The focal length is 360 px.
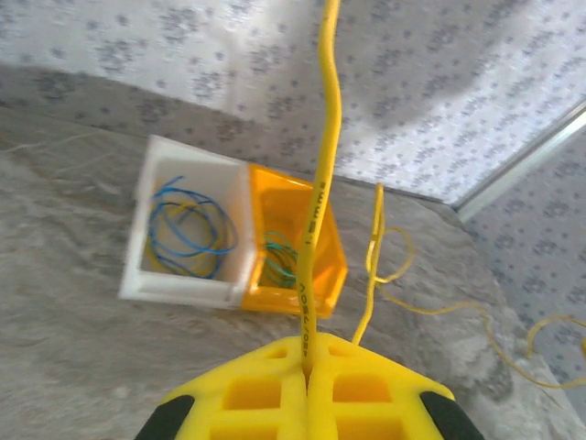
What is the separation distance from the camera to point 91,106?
18.70 inches

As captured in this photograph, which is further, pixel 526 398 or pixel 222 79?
pixel 526 398

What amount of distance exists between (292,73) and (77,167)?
30.9 centimetres

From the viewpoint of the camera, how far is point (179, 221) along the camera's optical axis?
444 mm

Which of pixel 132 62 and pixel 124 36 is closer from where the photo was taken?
pixel 124 36

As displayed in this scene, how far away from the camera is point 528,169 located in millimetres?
826

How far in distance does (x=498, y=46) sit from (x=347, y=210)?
0.358 metres

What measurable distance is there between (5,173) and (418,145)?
25.78 inches

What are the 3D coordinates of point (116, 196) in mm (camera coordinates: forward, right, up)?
(430, -218, 29)

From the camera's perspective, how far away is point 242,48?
46.4cm

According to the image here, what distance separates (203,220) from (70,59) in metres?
0.246

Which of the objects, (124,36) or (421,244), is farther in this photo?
(421,244)

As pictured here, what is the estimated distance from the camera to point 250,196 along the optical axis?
0.431 m

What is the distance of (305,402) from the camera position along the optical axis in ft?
0.201

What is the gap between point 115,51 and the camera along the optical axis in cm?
42.8

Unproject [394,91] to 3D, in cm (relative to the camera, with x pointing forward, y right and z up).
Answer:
(58.8, 15.9, 21.2)

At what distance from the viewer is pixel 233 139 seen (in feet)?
1.910
